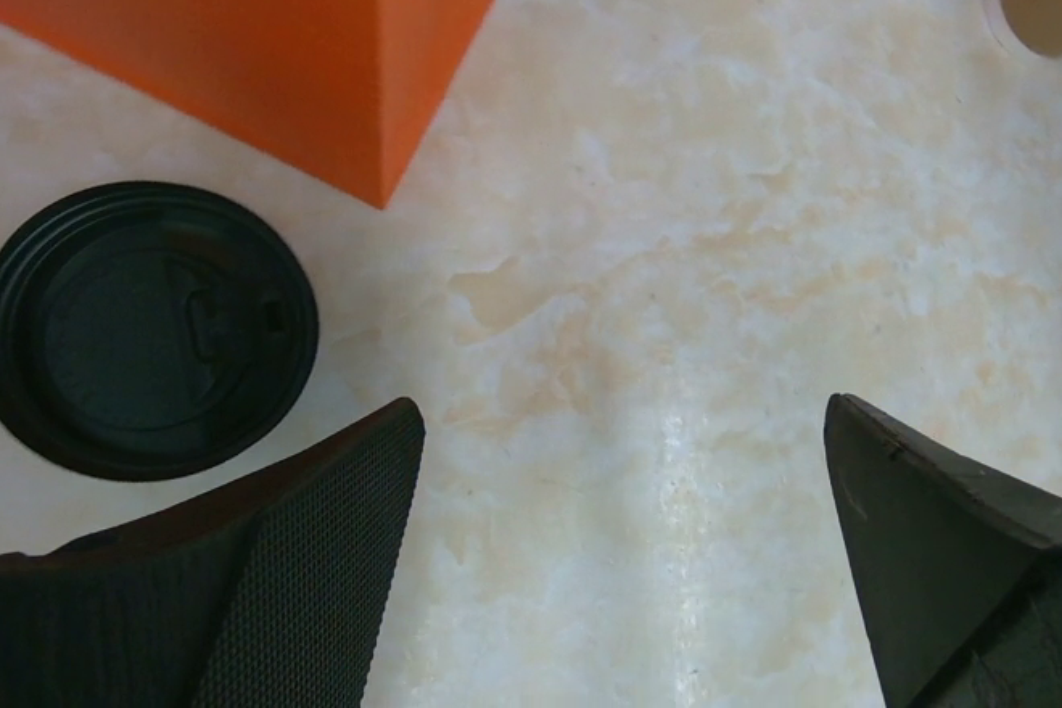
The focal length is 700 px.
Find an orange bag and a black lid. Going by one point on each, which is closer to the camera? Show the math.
Orange bag: pixel (296, 36), depth ≈ 16.2 cm
Black lid: pixel (144, 317), depth ≈ 22.2 cm
Comparison: 16.2 < 22.2
Closer to the camera: orange bag
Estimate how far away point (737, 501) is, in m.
0.319
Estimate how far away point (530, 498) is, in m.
0.290
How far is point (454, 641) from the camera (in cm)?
27.5
